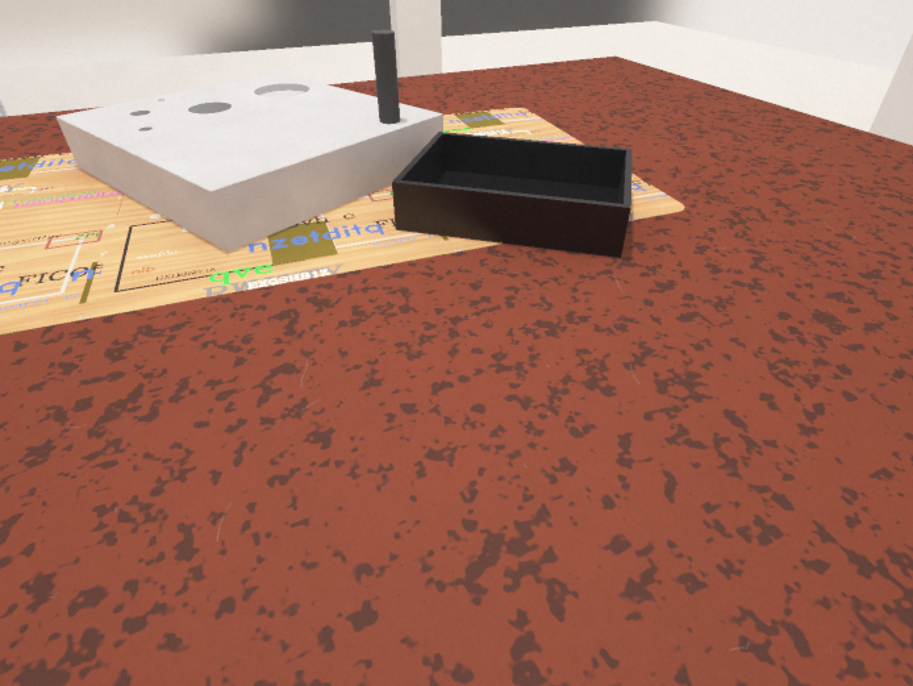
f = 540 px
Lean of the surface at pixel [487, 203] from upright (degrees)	0 deg
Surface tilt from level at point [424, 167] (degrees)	89 deg
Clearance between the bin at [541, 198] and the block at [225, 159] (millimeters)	12 mm
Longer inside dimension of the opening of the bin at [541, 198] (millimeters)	129 mm
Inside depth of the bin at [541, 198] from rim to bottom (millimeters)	27 mm
